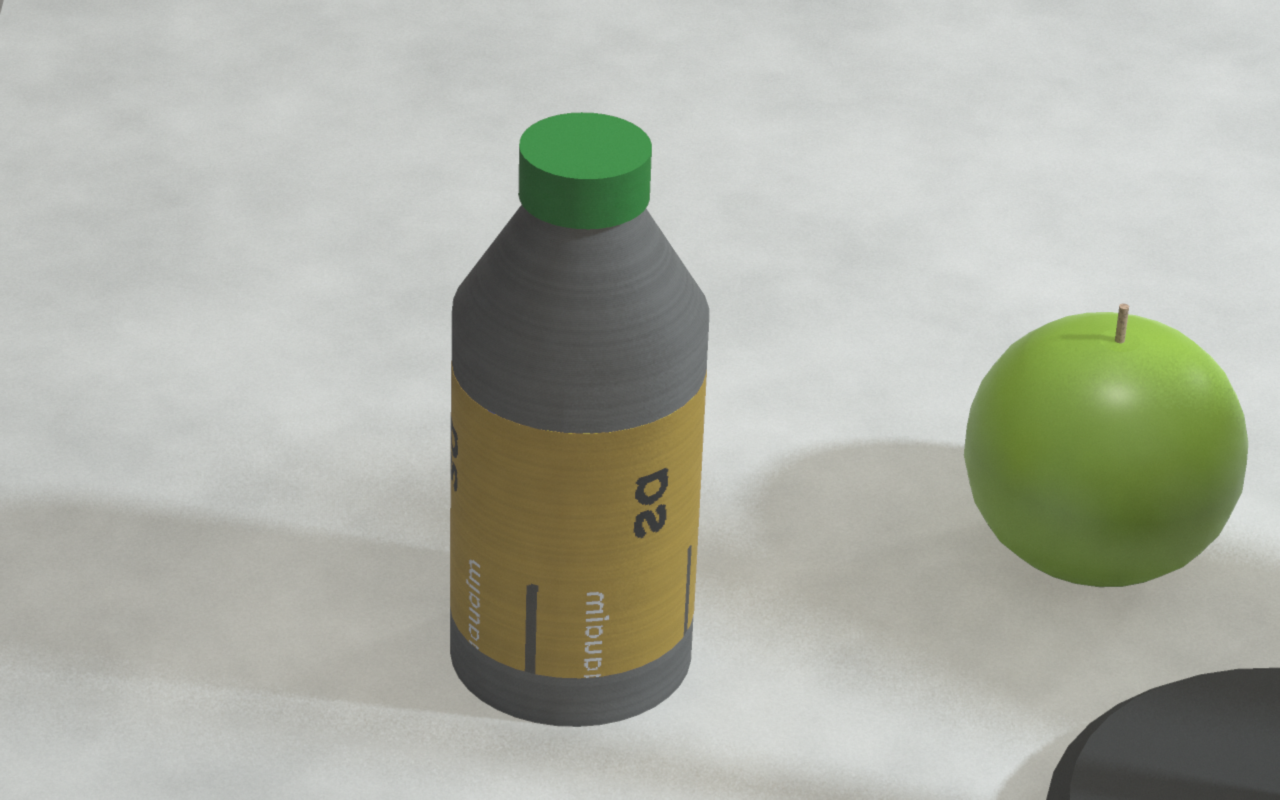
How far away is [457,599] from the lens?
0.861 metres

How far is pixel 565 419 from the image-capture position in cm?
80.9

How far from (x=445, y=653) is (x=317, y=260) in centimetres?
18.7

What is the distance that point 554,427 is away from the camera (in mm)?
811

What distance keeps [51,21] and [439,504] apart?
0.292m

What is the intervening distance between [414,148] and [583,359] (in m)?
0.296

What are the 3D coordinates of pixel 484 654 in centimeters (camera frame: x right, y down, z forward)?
(-3.7, 6.1, 85.8)

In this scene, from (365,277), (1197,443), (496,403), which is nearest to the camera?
(496,403)

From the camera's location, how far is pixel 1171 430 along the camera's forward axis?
2.867 feet

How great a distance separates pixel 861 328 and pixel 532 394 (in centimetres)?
22.1

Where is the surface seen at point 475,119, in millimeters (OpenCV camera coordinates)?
(-51, -87, 1102)

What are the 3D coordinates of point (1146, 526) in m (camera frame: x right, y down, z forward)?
(0.124, 0.031, 0.877)

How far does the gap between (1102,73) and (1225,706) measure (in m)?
0.343

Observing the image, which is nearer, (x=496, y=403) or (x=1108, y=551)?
(x=496, y=403)

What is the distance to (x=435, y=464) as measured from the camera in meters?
0.948

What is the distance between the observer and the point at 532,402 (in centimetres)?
80.9

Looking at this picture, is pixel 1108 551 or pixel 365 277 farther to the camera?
pixel 365 277

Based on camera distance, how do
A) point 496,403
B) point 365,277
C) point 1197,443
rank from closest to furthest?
point 496,403 < point 1197,443 < point 365,277

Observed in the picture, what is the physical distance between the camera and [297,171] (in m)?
1.072

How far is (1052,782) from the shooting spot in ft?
2.715

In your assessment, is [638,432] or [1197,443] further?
[1197,443]

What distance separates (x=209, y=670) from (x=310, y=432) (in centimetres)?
10.5

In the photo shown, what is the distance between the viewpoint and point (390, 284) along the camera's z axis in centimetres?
102.1
